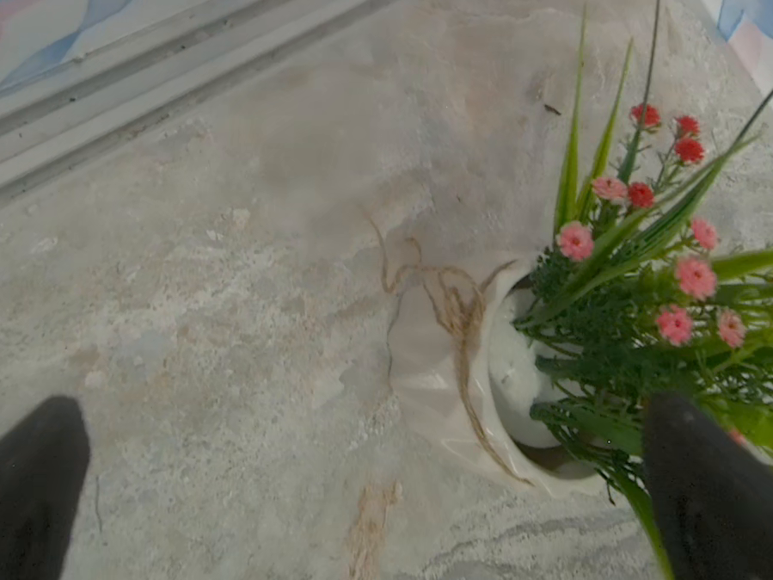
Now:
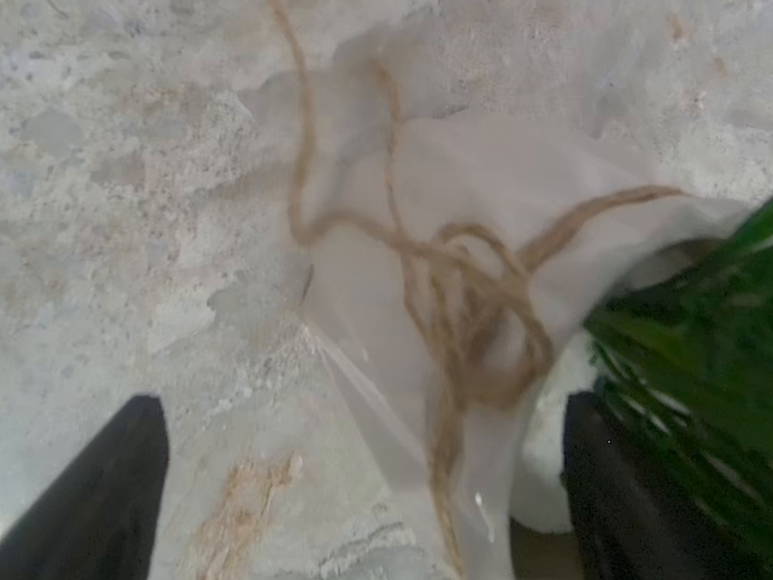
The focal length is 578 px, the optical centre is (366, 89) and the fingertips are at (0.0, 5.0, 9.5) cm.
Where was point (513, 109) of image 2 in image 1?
[485, 258]
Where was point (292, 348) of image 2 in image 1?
[386, 407]
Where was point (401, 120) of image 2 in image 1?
[425, 269]
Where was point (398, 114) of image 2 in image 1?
[423, 266]
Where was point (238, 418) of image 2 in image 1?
[362, 454]
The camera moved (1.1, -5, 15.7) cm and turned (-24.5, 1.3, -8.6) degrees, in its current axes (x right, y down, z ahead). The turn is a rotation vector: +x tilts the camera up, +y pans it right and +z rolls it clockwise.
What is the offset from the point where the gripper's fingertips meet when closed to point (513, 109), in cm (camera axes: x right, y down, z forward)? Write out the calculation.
Match in image 1: (485, 258)
Lens distortion: small, but non-square pixels can throw off triangulation
Depth ≈ 17.4 cm
Right of the camera = (x − centre x) × depth ÷ focal length = (513 − 366) × 17.4 ÷ 578 = 4.4 cm
Down from the camera = (y − centre y) × depth ÷ focal length = (109 − 89) × 17.4 ÷ 578 = 0.6 cm
Offset = (right, down, depth) − fingertips = (4.4, 0.6, 17.4) − (0.0, 5.0, 9.5) = (4.4, -4.4, 7.9) cm
If I closed now, would that point be between the fingertips? no
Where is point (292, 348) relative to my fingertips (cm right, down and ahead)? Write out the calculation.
Match in image 1: (386, 407)
Lens distortion: small
Corrected for the turn = (386, 407) rotated by (24.5, -1.3, 8.6) degrees = (346, 132)
Shift in y = 132 − 348 = -216 px
Pixels from centre = 132 − 89 = 43 px
Depth = (focal length × move down − pixels from centre × move ahead) ÷ shift = (578 × (-5) − 43 × 15.7) ÷ (-216) = (-2890 − 675.1) ÷ (-216) = -3565.1 ÷ (-216) = 16.5 cm
Right of the camera ≈ -2.1 cm
Down from the camera ≈ 6.9 cm
Offset = (right, down, depth) − fingertips = (-2.1, 6.9, 16.5) − (0.0, 5.0, 9.5) = (-2.1, 1.9, 7.0) cm
If I closed now, would that point be between the fingertips? no
